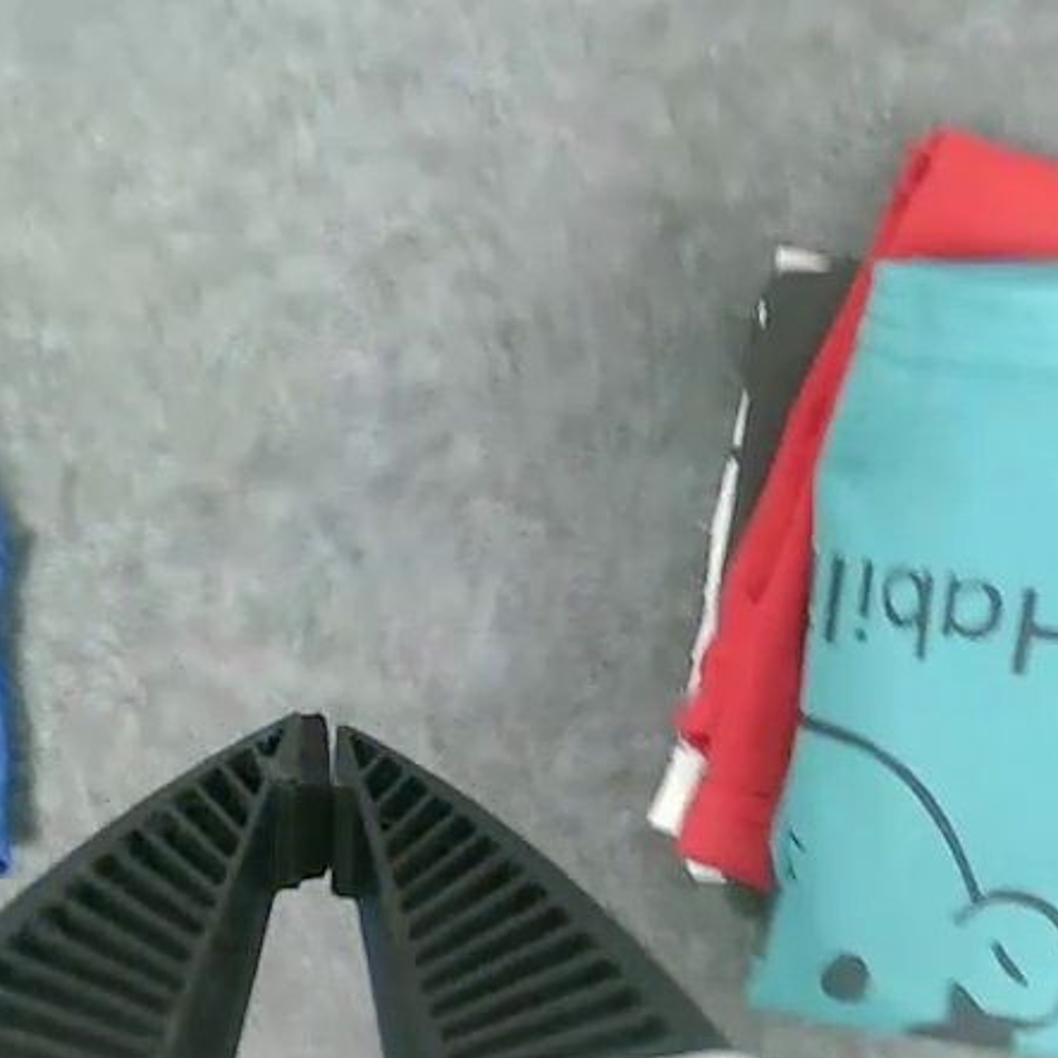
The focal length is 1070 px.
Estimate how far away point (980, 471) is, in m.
0.222
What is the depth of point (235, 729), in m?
0.295
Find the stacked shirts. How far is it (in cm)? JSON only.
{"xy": [949, 648], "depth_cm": 22.6}
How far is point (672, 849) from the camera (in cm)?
28.9
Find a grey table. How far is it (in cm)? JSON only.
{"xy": [330, 290], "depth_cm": 30.3}
